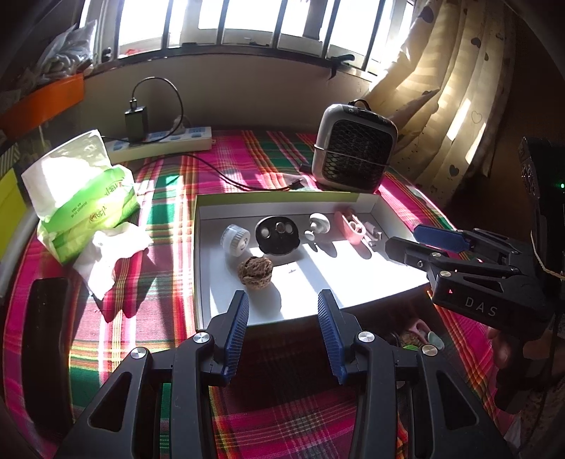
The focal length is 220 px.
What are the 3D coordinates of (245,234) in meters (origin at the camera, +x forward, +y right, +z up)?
(0.202, -0.034, 0.005)

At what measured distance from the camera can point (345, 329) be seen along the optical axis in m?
0.083

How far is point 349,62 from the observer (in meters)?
0.458

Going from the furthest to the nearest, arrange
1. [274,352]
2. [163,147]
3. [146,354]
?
[163,147], [274,352], [146,354]

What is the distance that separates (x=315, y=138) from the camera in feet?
1.683

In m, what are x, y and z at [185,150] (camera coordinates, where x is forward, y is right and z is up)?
(0.354, -0.180, 0.168)

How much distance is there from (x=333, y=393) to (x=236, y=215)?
0.206m

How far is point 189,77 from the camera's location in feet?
1.259

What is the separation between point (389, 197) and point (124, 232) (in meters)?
0.413

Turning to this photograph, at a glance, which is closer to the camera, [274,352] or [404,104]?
[274,352]

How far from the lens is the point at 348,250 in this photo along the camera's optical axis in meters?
0.244

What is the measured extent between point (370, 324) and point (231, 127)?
51.7 centimetres

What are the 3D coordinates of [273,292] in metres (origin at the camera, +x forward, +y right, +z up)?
(0.191, -0.007, -0.047)

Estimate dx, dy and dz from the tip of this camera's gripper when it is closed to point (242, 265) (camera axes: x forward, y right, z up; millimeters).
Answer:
(48, -32, 13)

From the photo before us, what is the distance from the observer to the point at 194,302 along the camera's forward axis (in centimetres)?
13.5

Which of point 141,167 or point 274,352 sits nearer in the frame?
point 274,352

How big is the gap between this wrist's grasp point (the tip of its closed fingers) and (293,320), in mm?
22

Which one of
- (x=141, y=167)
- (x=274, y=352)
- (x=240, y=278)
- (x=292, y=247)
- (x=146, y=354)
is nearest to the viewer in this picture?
(x=146, y=354)

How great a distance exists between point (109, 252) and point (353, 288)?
24.8 cm

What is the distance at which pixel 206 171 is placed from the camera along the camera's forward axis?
1.039ft

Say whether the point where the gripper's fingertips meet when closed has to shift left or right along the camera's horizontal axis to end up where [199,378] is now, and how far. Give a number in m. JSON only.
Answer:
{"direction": "left", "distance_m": 0.026}

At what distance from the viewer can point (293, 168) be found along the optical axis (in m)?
0.368

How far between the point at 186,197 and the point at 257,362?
21.6 centimetres

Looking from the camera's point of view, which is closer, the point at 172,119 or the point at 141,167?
the point at 141,167

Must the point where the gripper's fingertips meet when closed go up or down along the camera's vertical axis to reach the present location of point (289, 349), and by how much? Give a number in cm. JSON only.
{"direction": "down", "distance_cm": 5.3}

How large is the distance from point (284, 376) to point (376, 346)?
10.2 cm

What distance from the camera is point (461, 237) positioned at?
14.4 centimetres
